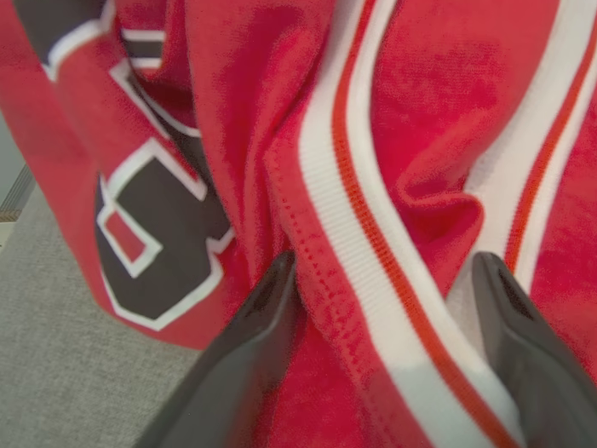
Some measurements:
Question: Which of the point at column 72, row 289 or the point at column 66, row 50 is the shorter distance from the camera?
Answer: point at column 66, row 50

Question: Which lies at a shorter distance from the camera: the point at column 68, row 291 or the point at column 530, row 375?
Answer: point at column 530, row 375

Question: What distance separates the point at column 25, row 362 from the camera (centimetres)? Roughly is fine.
Answer: 15

Question: What's nearer the camera in this picture, the point at column 4, row 398 or the point at column 503, row 371?
Answer: point at column 503, row 371

Question: how far between the point at column 66, row 50 and the point at column 25, row 362
Answer in centimetres. Roughly is fine.
Answer: 10

Question: Work out how far the point at column 4, row 398 is from the point at column 503, row 371. Answer in centimetres. Roughly is fine.
Answer: 16

